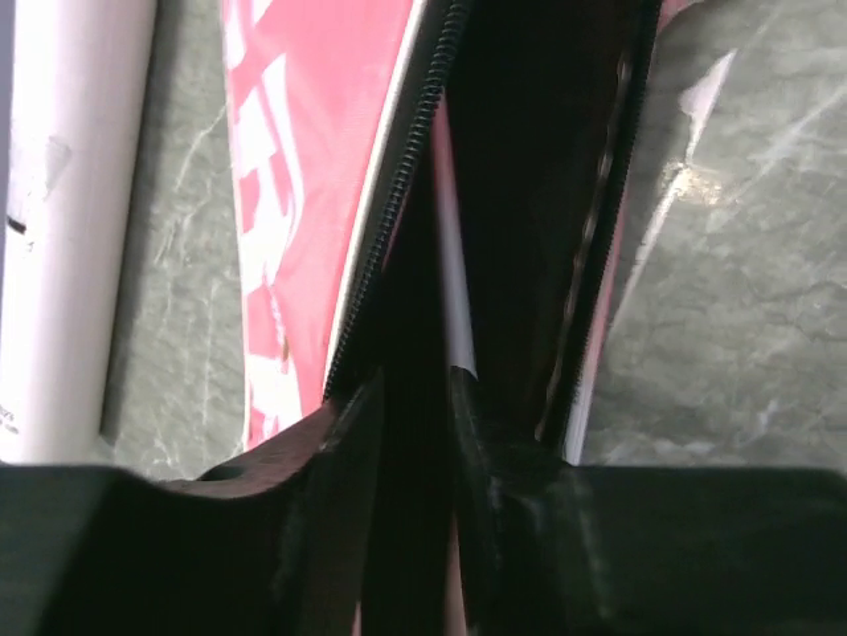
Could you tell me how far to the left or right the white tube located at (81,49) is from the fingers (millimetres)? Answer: Something like 191 mm to the left.
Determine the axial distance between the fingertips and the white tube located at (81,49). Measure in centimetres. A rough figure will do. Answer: Still 21 cm.
